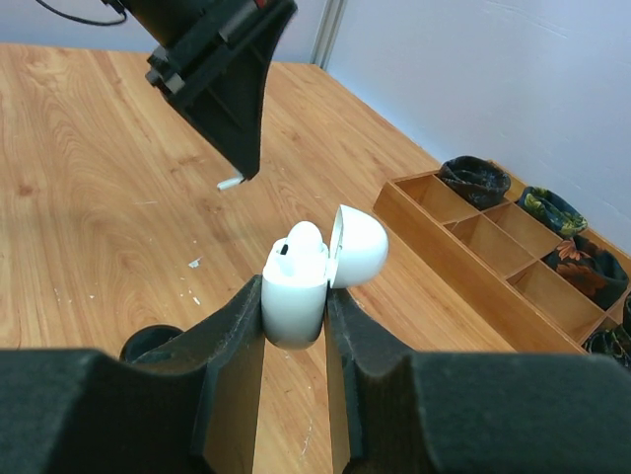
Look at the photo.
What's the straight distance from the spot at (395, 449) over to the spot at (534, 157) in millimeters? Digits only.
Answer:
649
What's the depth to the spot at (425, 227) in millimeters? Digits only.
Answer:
438
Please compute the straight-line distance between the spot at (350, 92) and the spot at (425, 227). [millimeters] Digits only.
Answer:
471
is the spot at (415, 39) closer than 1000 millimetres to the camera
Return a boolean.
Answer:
true
